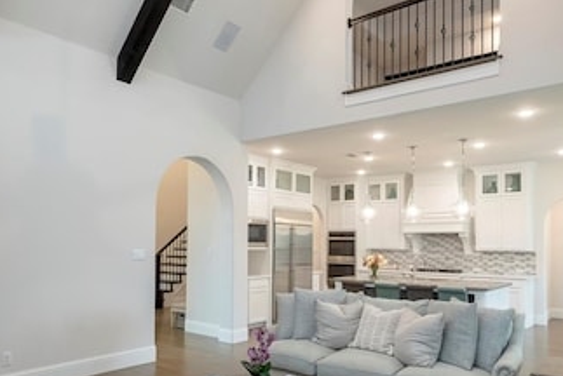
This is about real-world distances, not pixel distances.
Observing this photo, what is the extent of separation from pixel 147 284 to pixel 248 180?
2434 mm

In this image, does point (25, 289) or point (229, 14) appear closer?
point (25, 289)

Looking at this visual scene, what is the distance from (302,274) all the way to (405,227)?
2309 millimetres

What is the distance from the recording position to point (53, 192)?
184 inches

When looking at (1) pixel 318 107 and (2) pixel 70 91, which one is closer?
(2) pixel 70 91

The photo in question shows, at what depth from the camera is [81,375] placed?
4.66 meters

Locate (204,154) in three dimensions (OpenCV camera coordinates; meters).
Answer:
(-1.04, -0.43, 6.40)

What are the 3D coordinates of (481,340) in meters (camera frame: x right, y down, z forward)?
(1.52, 1.19, 3.85)

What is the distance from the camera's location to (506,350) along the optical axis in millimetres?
3751

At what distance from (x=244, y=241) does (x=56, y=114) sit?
315 cm

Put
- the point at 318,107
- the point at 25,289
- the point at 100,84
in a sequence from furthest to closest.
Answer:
the point at 318,107
the point at 100,84
the point at 25,289

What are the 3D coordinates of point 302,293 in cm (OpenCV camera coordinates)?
(19, 104, 473)

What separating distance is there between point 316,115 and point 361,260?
439 cm

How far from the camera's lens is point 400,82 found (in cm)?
553

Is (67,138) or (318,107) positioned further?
(318,107)

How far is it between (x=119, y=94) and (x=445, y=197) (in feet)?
20.0

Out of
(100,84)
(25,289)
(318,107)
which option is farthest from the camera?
(318,107)

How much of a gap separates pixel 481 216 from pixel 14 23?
771 cm

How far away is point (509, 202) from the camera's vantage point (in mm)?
8725

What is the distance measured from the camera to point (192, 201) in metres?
7.46

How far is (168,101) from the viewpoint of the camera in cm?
595

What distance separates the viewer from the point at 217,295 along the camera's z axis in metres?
6.88

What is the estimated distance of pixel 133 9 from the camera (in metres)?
5.13
